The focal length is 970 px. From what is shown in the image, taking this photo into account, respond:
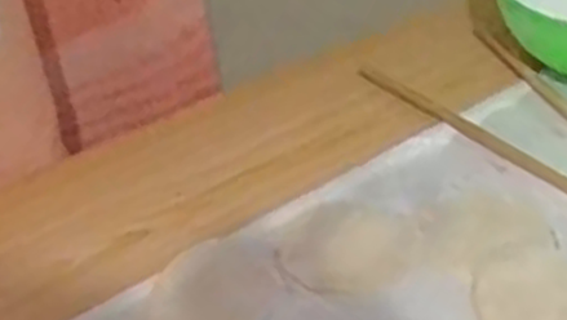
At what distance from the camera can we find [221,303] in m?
0.478

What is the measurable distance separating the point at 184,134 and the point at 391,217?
0.155 meters

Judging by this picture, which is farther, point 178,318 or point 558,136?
point 558,136

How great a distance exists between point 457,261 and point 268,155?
0.139 meters

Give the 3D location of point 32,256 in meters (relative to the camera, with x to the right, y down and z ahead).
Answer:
(-0.133, 0.051, 0.517)

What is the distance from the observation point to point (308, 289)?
0.476 m

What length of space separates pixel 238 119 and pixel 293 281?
0.156 m

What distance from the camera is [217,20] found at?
898mm

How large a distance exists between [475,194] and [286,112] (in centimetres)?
13.8

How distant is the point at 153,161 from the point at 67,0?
0.142 metres

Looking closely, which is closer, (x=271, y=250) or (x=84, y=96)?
(x=271, y=250)

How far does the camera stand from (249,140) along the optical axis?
0.582 metres

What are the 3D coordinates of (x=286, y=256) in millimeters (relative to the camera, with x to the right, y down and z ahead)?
(1, 49, 493)

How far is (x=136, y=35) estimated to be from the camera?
2.191ft

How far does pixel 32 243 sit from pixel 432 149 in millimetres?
227

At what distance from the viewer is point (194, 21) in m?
0.666

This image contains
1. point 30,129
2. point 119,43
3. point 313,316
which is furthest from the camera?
point 119,43

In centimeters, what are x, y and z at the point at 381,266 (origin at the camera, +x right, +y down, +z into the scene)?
(4.9, 5.3, 48.5)

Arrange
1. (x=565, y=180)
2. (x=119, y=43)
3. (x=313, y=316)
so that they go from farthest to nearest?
(x=119, y=43), (x=565, y=180), (x=313, y=316)

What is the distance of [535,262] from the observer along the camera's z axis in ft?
1.560

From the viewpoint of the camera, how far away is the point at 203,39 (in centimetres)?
67.6

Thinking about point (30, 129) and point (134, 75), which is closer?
point (30, 129)

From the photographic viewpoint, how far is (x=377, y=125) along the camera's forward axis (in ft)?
1.892
